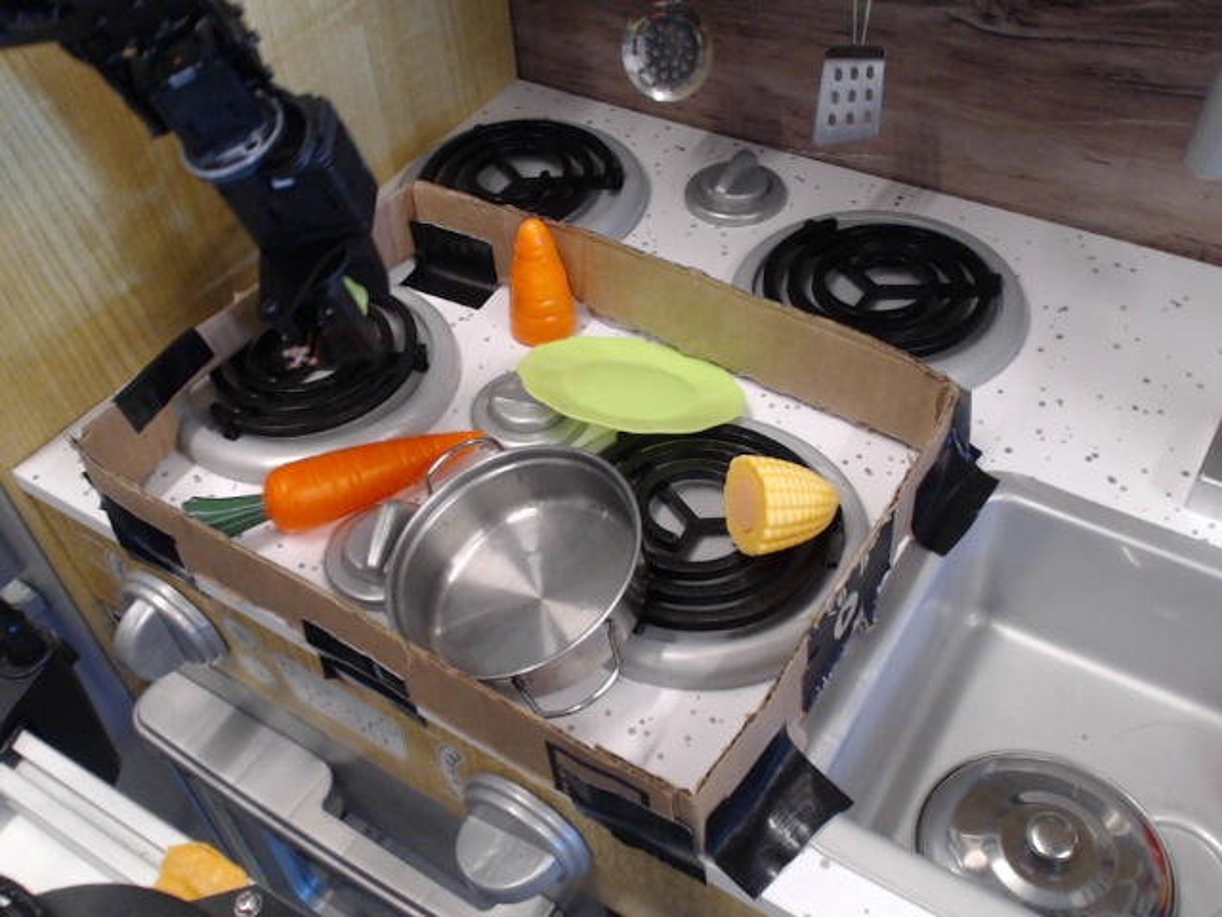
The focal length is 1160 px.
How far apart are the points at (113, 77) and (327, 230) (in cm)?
9.1
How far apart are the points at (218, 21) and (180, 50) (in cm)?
2.4
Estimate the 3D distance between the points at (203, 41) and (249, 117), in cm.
2.8
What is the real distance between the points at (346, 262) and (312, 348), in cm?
6.9
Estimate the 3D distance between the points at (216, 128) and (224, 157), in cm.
1.1
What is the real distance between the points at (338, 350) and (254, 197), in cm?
8.4
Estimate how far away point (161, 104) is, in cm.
39.0
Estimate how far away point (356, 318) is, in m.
0.47
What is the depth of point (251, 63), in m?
0.40
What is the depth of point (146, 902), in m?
0.27
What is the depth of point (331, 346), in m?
0.49
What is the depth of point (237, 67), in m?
0.40
